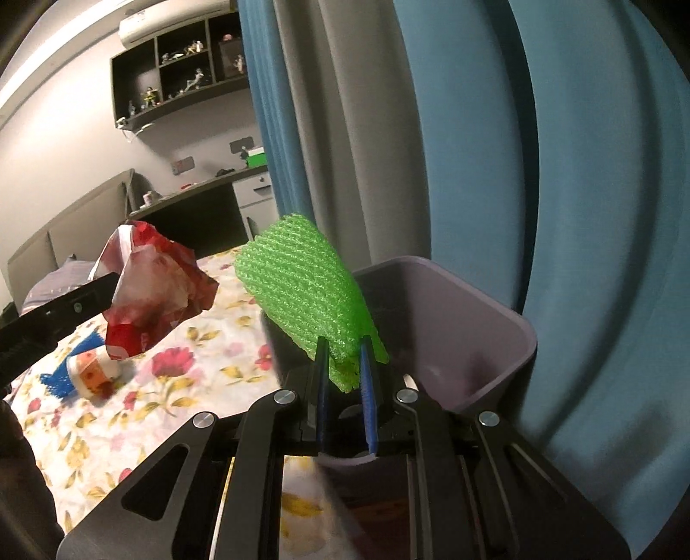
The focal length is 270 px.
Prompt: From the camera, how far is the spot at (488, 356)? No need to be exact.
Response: 27 cm.

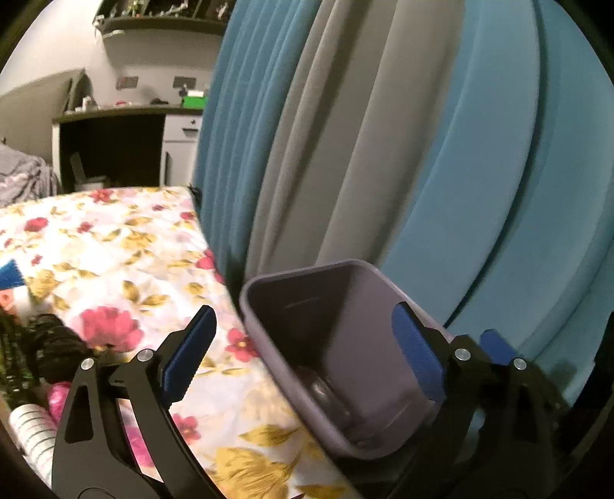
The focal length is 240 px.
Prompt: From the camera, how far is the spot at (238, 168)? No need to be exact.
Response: 63 cm.

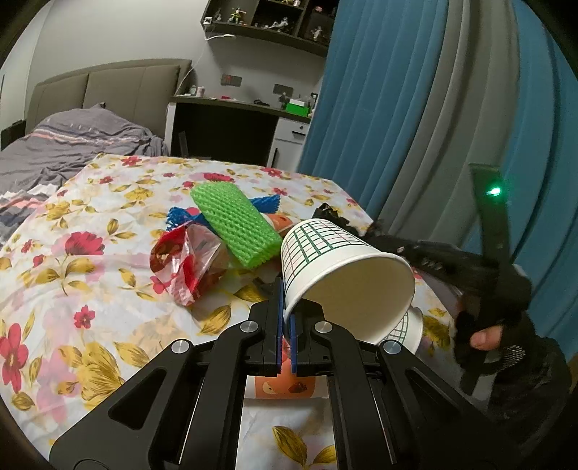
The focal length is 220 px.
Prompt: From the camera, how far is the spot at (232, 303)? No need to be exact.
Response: 23 cm.

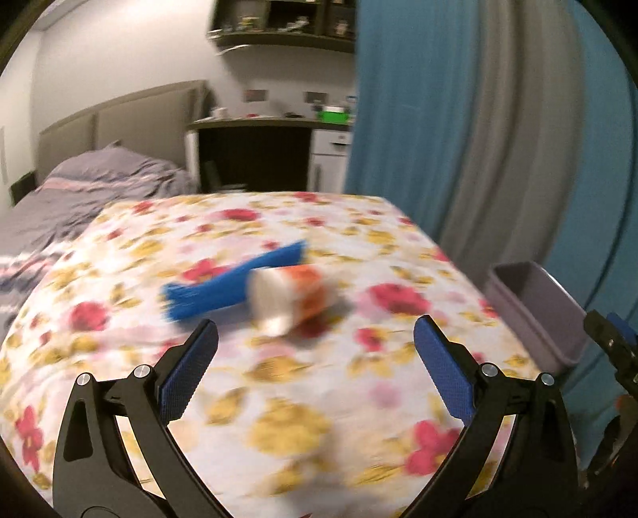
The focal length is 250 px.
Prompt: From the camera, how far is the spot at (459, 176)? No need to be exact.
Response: 53 cm.

